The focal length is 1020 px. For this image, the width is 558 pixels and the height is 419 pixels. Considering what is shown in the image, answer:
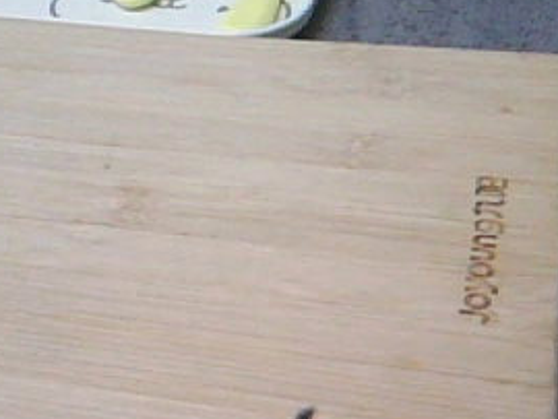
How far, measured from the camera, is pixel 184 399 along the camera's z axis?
27.5 cm

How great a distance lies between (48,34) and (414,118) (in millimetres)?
166

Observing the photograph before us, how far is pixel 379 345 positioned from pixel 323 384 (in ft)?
0.071

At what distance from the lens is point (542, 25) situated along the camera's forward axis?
1.503ft

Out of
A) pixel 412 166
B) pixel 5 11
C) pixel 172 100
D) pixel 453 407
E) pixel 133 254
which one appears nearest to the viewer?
pixel 453 407

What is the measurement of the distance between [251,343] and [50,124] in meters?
0.140

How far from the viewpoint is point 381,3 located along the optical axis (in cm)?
48.2

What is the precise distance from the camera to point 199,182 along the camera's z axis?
0.351 meters

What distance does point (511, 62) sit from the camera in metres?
0.401

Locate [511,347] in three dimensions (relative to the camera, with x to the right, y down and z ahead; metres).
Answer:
(0.065, 0.039, 0.285)

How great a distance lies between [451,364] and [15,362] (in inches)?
4.86

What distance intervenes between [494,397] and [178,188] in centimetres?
13.3

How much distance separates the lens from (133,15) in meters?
0.476

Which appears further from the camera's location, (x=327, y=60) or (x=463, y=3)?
(x=463, y=3)

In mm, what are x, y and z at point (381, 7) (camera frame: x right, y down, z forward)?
(47, -94, 479)

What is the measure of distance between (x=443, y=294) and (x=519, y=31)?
7.57 inches

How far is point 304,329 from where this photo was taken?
29.3 cm

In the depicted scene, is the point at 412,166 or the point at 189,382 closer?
the point at 189,382

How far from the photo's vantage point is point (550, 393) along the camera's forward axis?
271 millimetres

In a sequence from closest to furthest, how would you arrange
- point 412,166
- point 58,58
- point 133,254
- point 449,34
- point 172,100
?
point 133,254, point 412,166, point 172,100, point 58,58, point 449,34

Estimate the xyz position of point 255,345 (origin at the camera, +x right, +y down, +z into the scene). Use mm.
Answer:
(-7, 39, 289)

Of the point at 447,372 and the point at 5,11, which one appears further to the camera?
the point at 5,11

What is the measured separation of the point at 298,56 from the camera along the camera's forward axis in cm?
41.3
